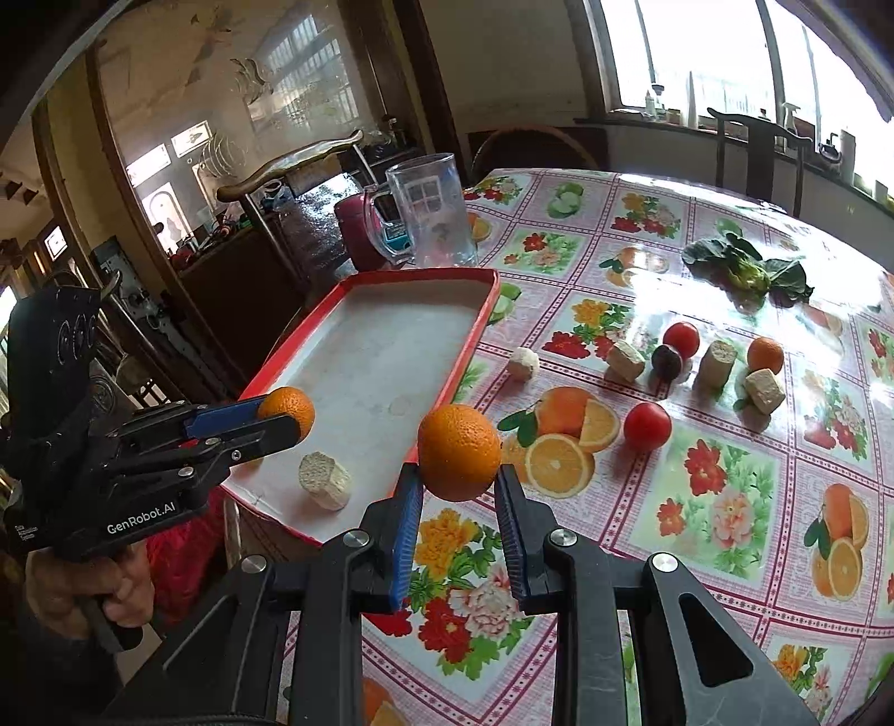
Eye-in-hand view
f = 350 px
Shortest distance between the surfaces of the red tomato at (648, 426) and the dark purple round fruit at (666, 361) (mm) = 50 mm
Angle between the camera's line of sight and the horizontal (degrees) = 42 degrees
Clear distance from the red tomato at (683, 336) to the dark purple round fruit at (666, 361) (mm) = 9 mm
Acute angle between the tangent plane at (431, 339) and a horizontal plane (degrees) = 0 degrees
